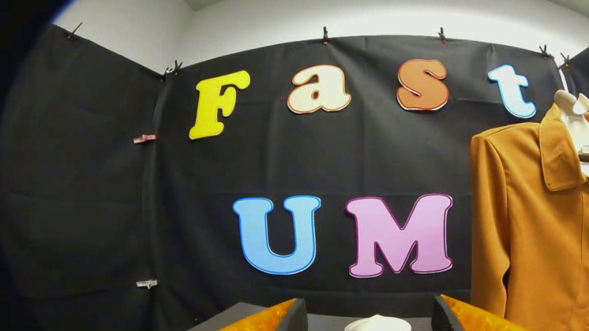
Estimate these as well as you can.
(1) For this image, determine the depth of the orange-brown button-up shirt located at column 562, row 230. Use centimeters. Leave out the unit.
Solution: 20.1
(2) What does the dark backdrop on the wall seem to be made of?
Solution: Black fabric
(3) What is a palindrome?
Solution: A palindrome is a word or phrase that reads the same forwards and backwards, such as "level".
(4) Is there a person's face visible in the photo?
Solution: No, there isn't.
(5) Is the spot at column 350, row 21 nearer to the camera than the spot at column 305, row 232, or the other way round?
Solution: spot at column 305, row 232
(6) For this image, determine the depth of the spot at column 297, row 138. Use centimeters. Leave out the unit.
Solution: 94.7
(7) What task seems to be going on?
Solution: The gripper seems to be working near a hanging garment, perhaps to handle or hang it, though the exact task isn't clear.
(8) The spot at column 569, row 270 is how far from the camera? Use centimeters. Leave out the unit.
Solution: 17.6
